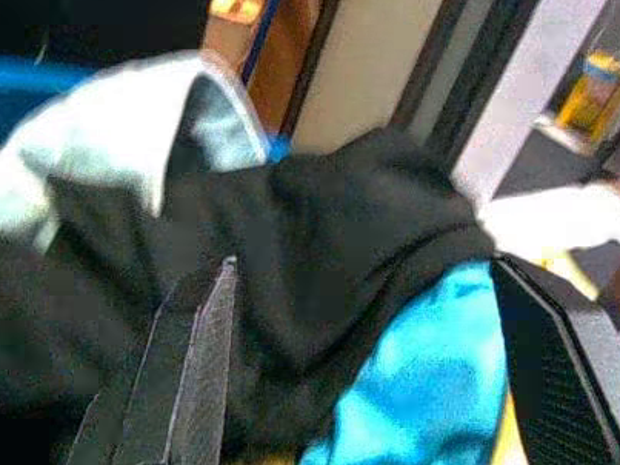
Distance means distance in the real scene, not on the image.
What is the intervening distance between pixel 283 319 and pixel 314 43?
1.019 m

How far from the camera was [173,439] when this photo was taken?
0.071 metres

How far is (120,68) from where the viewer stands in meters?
0.351

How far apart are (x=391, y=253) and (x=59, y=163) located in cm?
12.7

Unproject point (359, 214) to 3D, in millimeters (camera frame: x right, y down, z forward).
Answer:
(17, -6, 223)

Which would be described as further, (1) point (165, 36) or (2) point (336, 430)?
(1) point (165, 36)

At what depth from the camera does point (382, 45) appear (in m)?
1.006

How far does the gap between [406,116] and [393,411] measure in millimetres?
817

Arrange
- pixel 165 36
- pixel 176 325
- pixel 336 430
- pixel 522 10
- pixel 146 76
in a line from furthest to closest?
pixel 522 10
pixel 165 36
pixel 146 76
pixel 336 430
pixel 176 325

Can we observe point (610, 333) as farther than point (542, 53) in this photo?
No

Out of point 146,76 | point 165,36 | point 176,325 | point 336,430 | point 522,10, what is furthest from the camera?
point 522,10

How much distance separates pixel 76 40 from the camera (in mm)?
324

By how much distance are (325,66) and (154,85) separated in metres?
0.925

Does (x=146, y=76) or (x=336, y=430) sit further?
(x=146, y=76)

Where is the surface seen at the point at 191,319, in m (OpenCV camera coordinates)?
(-0.016, 0.012, 0.085)

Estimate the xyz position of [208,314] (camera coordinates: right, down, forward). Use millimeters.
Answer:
(-14, 12, 89)

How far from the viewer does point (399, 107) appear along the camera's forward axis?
97.3cm

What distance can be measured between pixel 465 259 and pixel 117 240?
4.71 inches

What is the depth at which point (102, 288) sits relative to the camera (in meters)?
0.193

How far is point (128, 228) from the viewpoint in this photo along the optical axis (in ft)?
0.689

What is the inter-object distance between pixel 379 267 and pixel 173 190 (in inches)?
3.25

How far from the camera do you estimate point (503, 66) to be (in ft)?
3.250

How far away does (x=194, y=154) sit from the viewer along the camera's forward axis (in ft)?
0.900
